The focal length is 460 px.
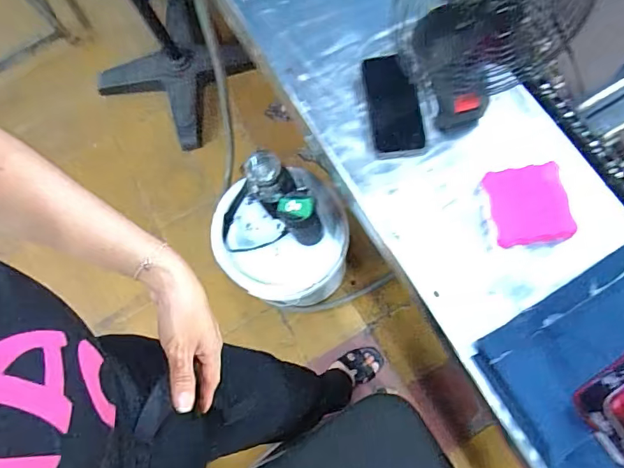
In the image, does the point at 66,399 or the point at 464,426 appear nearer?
the point at 66,399

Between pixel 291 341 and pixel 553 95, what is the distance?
91.5 centimetres

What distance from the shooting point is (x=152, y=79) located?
156.3cm

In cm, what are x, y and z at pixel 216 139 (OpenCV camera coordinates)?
(-30.5, -30.7, 152.6)

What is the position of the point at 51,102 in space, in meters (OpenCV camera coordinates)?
(-0.875, -0.445, 1.650)

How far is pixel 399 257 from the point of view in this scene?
1.991 ft

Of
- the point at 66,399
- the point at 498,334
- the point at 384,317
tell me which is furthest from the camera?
the point at 384,317

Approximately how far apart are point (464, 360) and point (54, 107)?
5.311 feet

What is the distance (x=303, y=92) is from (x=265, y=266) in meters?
0.45

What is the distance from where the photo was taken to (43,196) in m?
0.38

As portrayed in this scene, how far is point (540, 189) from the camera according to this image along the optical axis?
0.58 m

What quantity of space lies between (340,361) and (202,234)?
1.904ft

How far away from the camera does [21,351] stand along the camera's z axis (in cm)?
22.2

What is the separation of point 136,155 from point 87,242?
4.142 ft

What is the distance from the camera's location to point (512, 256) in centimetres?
58.5

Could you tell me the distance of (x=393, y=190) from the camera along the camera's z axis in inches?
24.15

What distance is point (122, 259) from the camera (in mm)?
408

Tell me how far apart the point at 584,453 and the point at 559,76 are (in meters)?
0.52

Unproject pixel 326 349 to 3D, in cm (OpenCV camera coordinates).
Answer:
(4.2, 32.5, 127.3)

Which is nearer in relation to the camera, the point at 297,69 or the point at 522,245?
the point at 522,245

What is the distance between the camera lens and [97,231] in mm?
397

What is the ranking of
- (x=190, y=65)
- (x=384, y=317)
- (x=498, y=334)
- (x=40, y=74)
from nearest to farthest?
(x=498, y=334) < (x=384, y=317) < (x=190, y=65) < (x=40, y=74)

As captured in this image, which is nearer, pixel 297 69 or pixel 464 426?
pixel 297 69
